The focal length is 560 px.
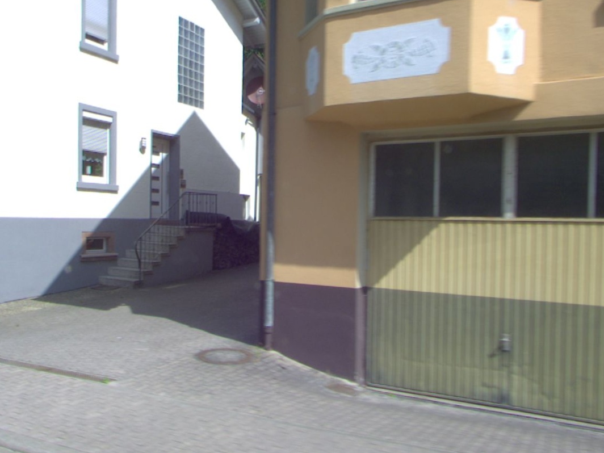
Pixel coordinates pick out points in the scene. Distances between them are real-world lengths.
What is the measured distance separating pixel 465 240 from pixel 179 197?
32.9 feet

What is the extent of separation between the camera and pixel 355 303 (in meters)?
6.66

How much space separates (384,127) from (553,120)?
1.68m

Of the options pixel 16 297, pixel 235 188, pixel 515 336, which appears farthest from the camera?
pixel 235 188

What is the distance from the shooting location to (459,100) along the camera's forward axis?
575cm

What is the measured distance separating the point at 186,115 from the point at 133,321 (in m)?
7.89

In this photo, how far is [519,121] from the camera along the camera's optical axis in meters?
5.90

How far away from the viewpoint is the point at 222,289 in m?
11.9

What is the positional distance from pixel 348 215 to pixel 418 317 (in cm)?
138

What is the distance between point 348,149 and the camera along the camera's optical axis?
6.67m

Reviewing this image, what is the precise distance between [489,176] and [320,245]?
2021mm

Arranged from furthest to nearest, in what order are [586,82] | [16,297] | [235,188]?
[235,188] > [16,297] > [586,82]

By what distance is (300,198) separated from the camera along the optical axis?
697 centimetres

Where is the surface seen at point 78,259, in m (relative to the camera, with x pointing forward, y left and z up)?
(11.77, 4.91, -0.68)

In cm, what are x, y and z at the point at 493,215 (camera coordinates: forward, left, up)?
(627, -204, 11)

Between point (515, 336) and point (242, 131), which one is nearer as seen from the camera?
point (515, 336)

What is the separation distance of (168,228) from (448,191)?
28.5ft

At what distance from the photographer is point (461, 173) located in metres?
6.40

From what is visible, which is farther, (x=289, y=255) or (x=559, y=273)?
(x=289, y=255)

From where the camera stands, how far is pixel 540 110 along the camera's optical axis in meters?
5.81

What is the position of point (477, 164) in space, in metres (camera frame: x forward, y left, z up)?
(6.32, -1.89, 0.64)

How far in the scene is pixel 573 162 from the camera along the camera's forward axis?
598 cm

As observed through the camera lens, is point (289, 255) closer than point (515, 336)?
No
